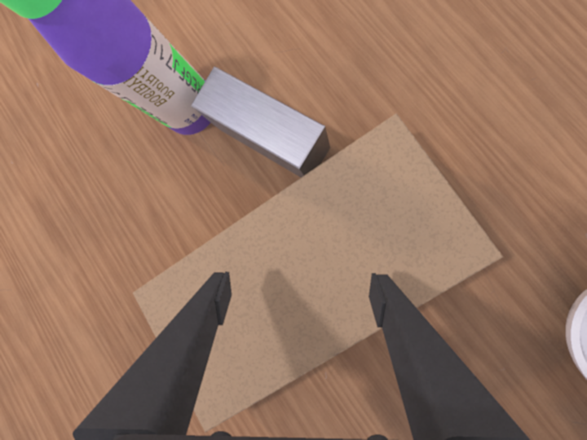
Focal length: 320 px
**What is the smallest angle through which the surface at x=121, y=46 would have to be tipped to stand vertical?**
Approx. 19°

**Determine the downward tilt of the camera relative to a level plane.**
Approx. 79°

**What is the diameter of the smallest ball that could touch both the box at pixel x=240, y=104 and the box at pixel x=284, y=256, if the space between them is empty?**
Approx. 0.5 centimetres

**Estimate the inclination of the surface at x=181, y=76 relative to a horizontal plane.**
Approx. 90°

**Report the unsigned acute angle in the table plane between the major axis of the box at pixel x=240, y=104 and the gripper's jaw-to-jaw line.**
Approx. 32°

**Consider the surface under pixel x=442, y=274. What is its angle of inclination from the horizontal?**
Approx. 0°

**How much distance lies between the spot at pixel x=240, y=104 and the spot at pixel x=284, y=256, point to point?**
Approx. 9.3 centimetres

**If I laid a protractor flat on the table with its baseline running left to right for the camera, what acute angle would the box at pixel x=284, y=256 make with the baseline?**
Approx. 33°

